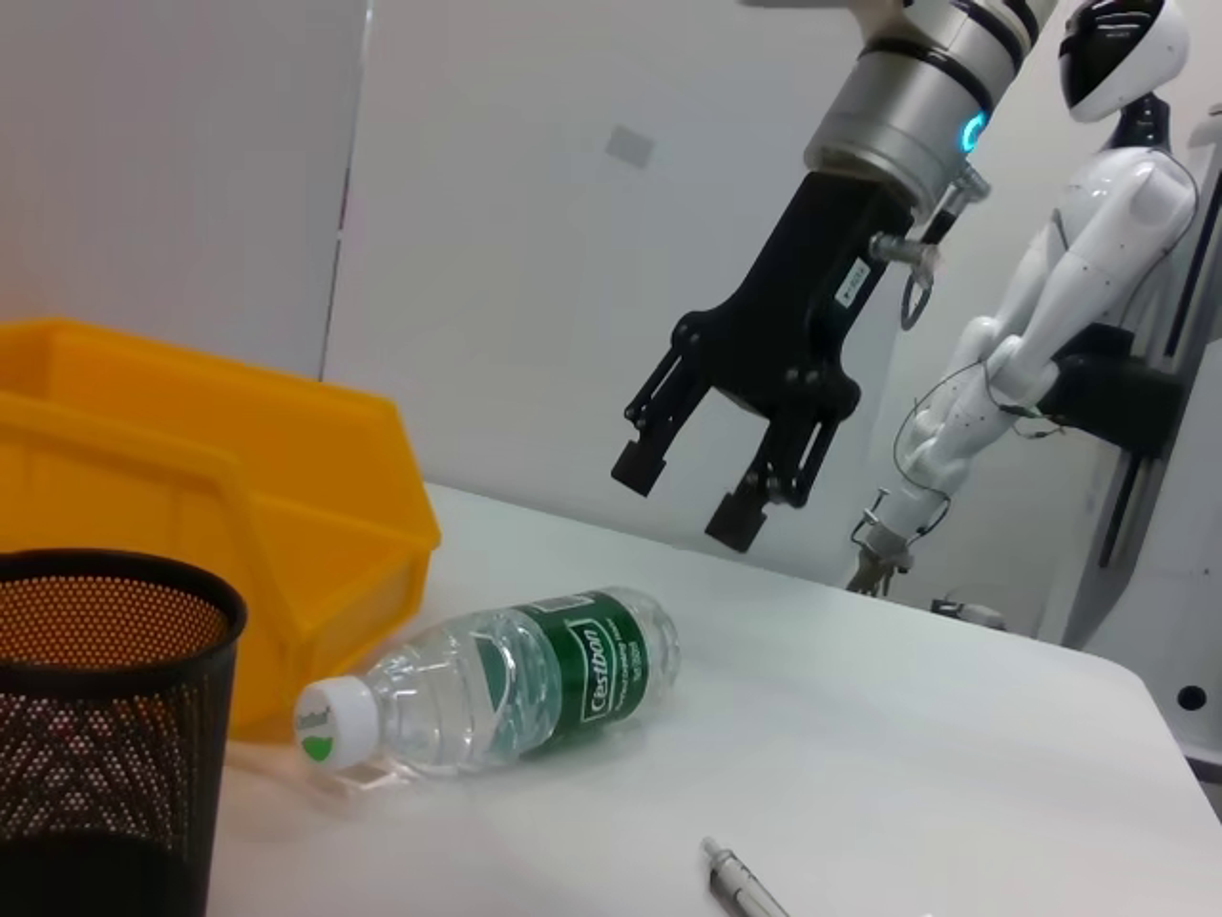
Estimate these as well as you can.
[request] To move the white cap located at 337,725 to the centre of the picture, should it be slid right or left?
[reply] right
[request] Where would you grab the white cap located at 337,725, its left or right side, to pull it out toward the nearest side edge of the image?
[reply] left
